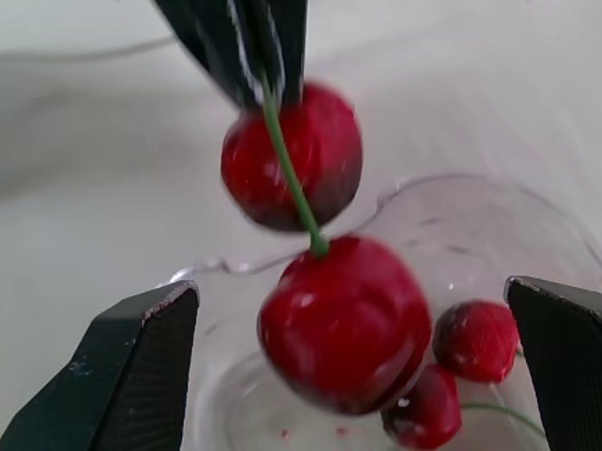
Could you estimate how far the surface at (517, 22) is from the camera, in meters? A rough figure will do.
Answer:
Looking through the camera, the surface at (517, 22) is about 0.29 m away.
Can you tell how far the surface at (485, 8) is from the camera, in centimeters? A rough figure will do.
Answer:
In this image, the depth of the surface at (485, 8) is roughly 29 cm.
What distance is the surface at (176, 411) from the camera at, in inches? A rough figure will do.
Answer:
The estimated depth of the surface at (176, 411) from the camera is 3 in.
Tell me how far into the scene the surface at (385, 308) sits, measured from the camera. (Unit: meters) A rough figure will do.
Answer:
The camera is separated from the surface at (385, 308) by 0.09 m.
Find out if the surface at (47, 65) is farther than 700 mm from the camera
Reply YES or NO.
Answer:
NO.
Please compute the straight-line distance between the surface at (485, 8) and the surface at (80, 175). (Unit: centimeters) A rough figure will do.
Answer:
The surface at (80, 175) lies at a distance from the surface at (485, 8) of about 23 cm.
